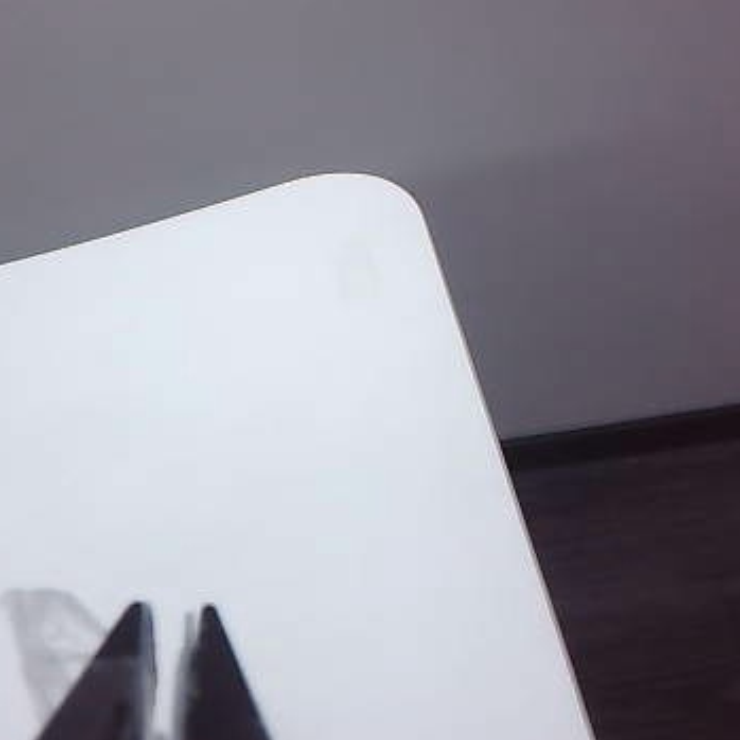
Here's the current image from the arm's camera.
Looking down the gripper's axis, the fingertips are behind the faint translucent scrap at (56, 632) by 15.1 centimeters.
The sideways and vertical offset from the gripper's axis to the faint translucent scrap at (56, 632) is 6.5 centimeters to the left and 20.7 centimeters down.
